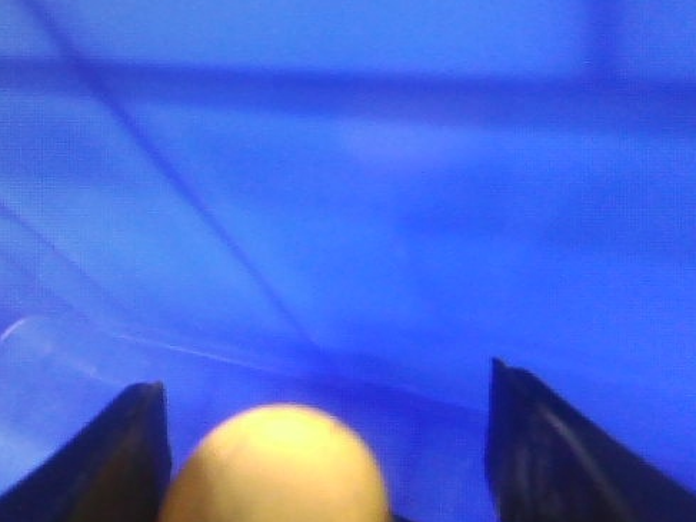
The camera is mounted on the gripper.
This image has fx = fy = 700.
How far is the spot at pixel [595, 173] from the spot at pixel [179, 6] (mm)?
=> Around 55 mm
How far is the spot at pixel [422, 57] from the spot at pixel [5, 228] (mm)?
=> Around 145 mm
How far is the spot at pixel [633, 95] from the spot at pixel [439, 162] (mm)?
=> Around 28 mm
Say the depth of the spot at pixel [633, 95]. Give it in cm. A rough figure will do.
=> Around 8 cm
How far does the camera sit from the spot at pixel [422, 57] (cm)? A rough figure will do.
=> Around 8 cm
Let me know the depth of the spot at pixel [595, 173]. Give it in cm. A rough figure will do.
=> Around 9 cm
